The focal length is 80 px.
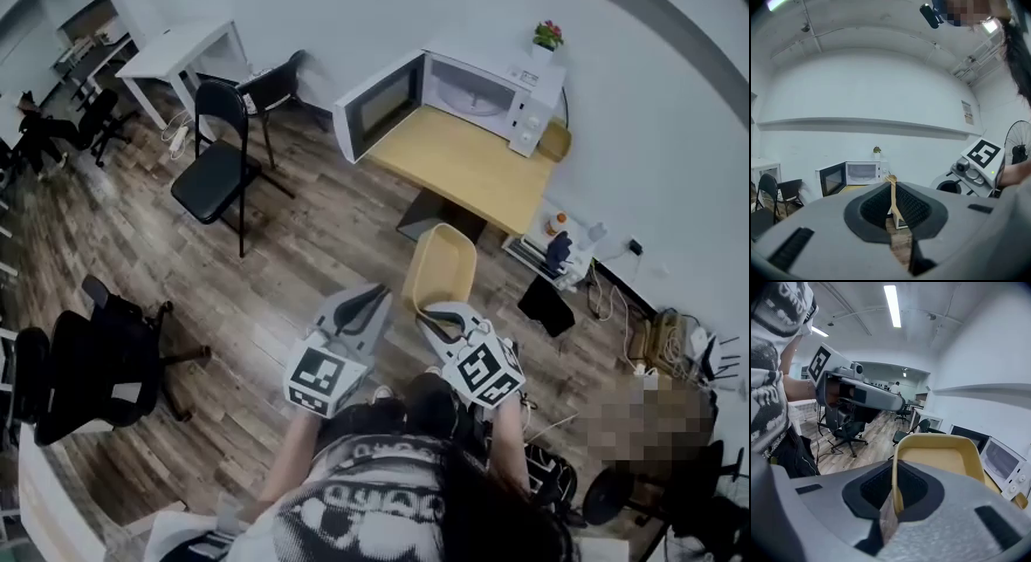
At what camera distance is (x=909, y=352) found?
2546mm

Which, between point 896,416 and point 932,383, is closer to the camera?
point 932,383

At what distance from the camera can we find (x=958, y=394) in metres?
1.352

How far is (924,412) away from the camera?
223.2 centimetres

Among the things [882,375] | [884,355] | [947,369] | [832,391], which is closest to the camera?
[832,391]

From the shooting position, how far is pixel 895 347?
2516 millimetres

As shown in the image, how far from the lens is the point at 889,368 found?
432.6 centimetres

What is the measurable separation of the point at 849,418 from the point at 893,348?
3719 mm

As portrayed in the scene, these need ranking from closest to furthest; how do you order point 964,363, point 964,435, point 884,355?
point 964,435
point 964,363
point 884,355

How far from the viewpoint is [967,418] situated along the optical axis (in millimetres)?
1025

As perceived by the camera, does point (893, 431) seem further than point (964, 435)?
Yes

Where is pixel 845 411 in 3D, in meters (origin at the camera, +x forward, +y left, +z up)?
(0.142, 0.084, 0.019)

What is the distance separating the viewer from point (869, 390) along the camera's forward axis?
0.343ft

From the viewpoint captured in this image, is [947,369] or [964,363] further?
[947,369]

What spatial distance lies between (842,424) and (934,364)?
3.745 m

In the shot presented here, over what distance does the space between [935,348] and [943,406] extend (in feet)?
8.129

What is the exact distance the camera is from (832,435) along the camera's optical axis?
1643mm

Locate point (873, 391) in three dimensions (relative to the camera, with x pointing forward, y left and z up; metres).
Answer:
(0.106, 0.023, 0.040)

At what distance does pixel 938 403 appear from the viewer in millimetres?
2384

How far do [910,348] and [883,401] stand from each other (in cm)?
374.2

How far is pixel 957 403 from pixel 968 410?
42.4cm

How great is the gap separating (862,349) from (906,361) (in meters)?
1.897

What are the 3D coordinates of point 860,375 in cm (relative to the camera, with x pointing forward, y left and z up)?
(14.8, 6.2, 9.2)
